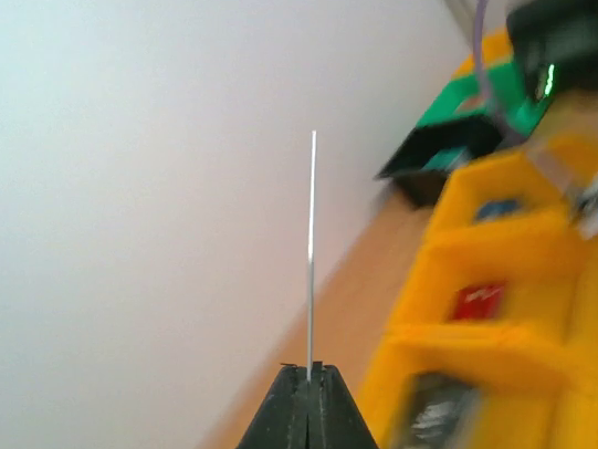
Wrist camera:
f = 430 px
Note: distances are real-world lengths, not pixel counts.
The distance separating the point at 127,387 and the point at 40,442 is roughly 11.5cm.
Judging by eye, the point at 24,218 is 52.0cm from the camera.
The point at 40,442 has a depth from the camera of 53.3cm.
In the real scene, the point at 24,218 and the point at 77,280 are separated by 9.6cm, point to point.
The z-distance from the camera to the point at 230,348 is 64.7cm.
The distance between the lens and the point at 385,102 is 77.3cm.
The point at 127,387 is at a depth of 58.0cm.
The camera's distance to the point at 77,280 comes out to 54.9cm.
